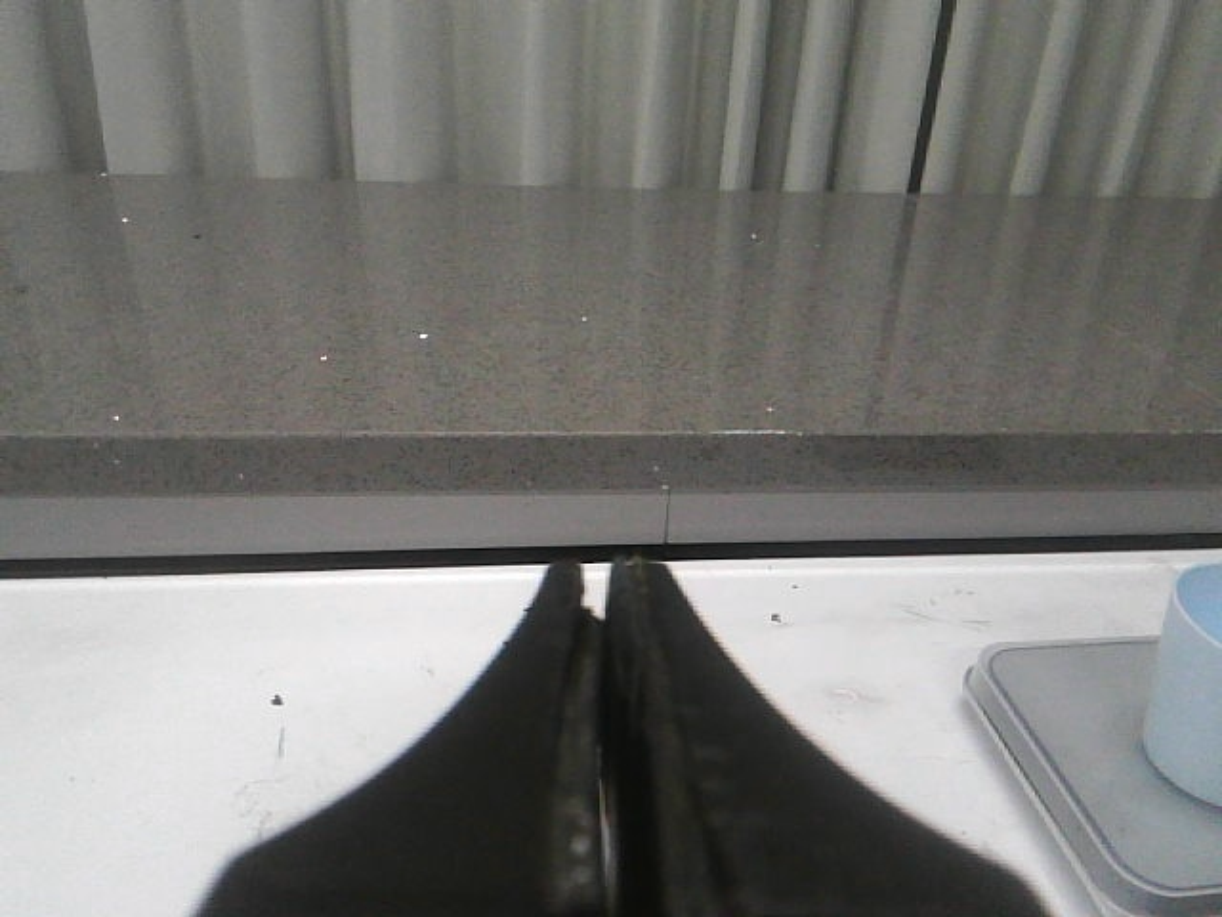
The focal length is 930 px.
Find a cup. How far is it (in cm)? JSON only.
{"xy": [1188, 688], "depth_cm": 38.0}
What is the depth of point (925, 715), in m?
0.49
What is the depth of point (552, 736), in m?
0.08
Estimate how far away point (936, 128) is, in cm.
112.4
